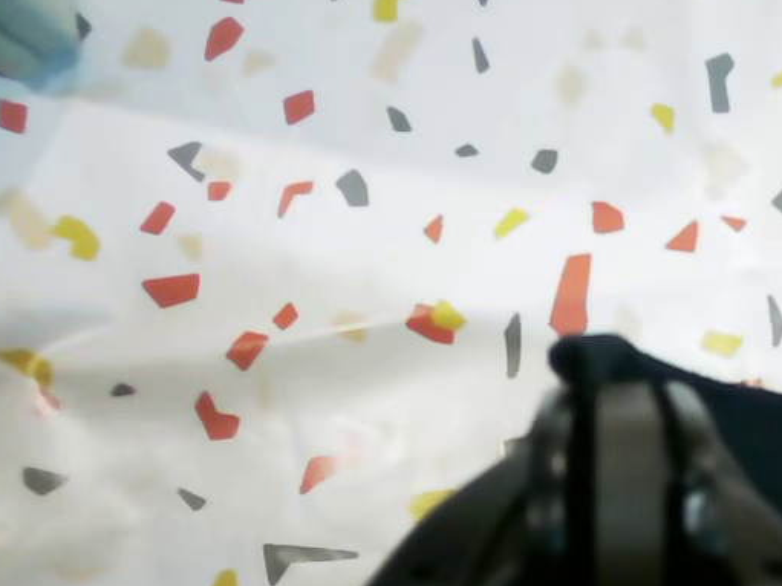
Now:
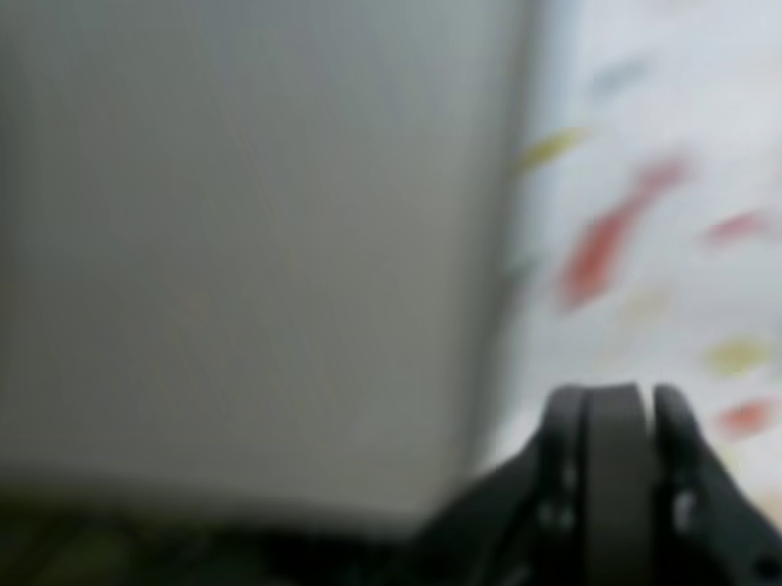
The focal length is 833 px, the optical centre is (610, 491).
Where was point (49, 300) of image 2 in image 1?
out of view
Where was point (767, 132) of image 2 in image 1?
out of view
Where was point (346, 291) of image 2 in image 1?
out of view
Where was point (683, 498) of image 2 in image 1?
on the gripper
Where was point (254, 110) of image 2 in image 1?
out of view
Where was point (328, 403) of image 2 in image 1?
out of view
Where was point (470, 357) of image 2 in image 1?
out of view
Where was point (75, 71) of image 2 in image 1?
out of view
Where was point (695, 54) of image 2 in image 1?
out of view
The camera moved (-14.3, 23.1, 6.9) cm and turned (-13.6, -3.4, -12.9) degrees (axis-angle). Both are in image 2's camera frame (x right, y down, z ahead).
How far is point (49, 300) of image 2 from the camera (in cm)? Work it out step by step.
In image 1: out of view, so can't triangulate
Depth ≈ 20.6 cm
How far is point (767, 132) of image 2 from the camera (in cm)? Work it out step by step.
In image 1: out of view, so can't triangulate
Depth ≈ 17.5 cm
